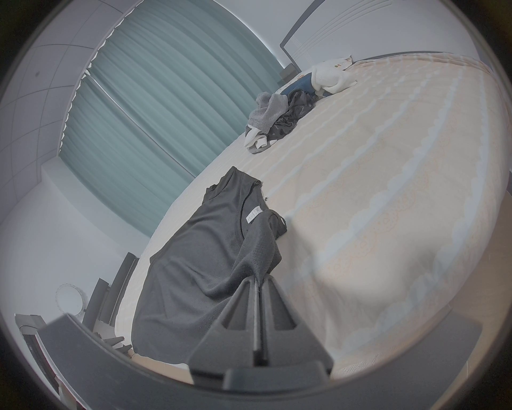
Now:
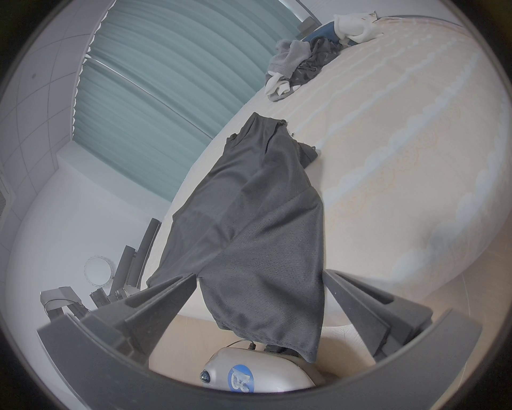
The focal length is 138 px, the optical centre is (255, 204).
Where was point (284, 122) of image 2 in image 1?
[259, 182]
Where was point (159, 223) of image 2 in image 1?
[135, 258]
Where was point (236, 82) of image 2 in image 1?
[220, 124]
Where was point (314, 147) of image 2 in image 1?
[283, 220]
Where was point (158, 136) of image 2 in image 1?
[141, 169]
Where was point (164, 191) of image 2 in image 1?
[142, 224]
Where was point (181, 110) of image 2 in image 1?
[167, 146]
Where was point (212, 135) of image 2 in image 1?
[195, 174]
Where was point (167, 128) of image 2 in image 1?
[151, 162]
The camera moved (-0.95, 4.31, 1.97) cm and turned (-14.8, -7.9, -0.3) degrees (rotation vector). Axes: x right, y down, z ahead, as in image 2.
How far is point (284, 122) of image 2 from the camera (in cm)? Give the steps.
Same point in image 1: (259, 182)
Lens distortion: too large to triangulate
Depth ≈ 24.3 cm
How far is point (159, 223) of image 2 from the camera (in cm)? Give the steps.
Same point in image 1: (135, 258)
Lens distortion: too large to triangulate
Depth ≈ 222.2 cm
